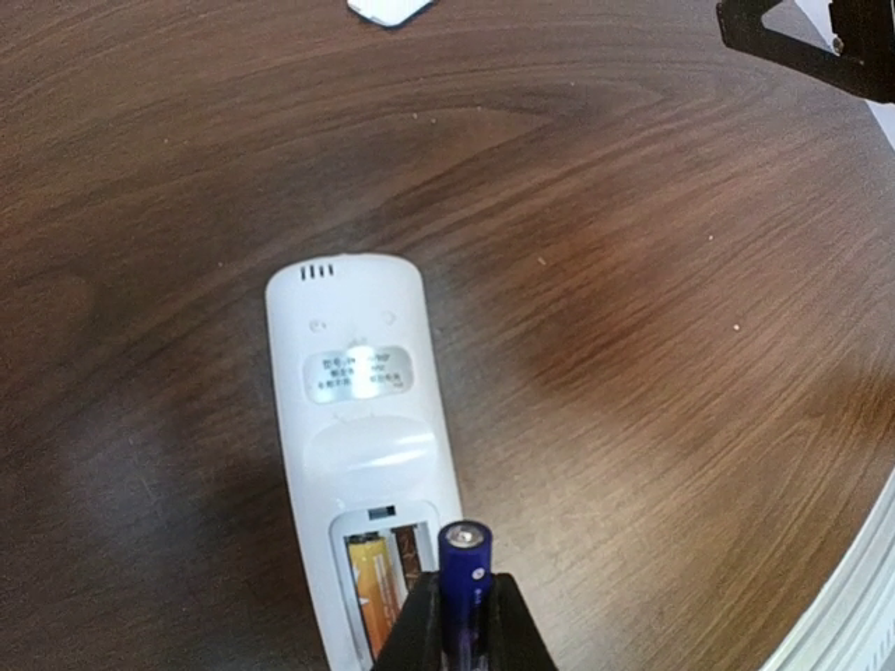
Toward the orange-red battery at <368, 551>, the bright silver foil label must move in the image in this vertical direction: down.
Sliding the bright silver foil label over to the dark blue cylindrical battery at <464, 541> would move it in the image in this vertical direction: down.
